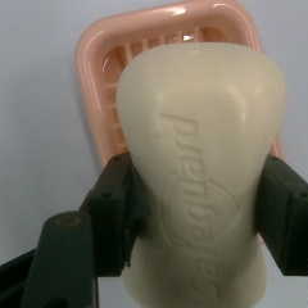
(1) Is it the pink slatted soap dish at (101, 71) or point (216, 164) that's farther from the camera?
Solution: I think the pink slatted soap dish at (101, 71).
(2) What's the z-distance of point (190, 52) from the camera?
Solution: Looks like 80 mm.
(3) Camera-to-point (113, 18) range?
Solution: Maybe 125 mm.
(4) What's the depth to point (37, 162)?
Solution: 158 mm or so.
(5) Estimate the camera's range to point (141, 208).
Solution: Close to 84 mm.
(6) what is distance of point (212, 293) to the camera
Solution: The camera is 85 mm from point (212, 293).
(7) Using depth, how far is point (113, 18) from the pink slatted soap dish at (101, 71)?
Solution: 24 mm
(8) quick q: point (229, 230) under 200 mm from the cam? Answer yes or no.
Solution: Yes
